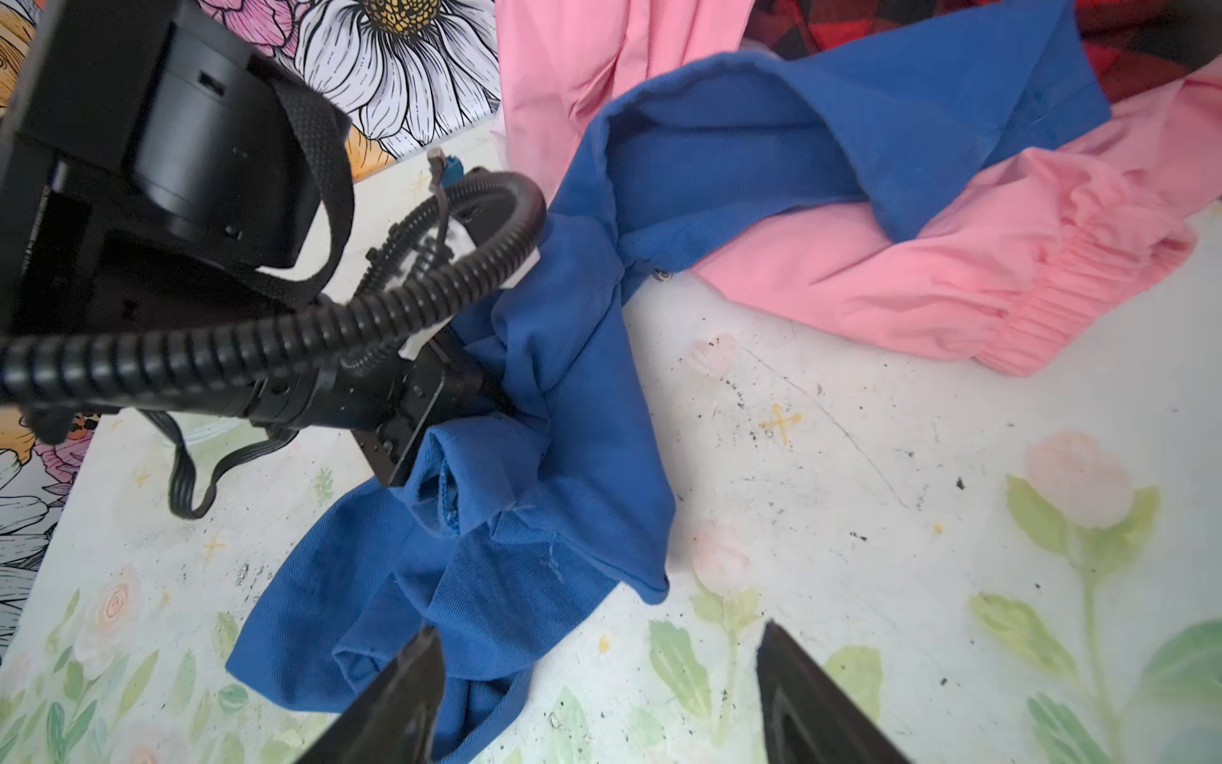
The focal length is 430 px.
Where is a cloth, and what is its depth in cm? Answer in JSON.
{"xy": [1063, 232], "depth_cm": 19.2}
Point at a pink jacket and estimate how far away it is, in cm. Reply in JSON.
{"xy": [579, 51], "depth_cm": 27.6}
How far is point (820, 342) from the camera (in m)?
0.29
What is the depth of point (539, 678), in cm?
27.6
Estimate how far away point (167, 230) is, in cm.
12.6
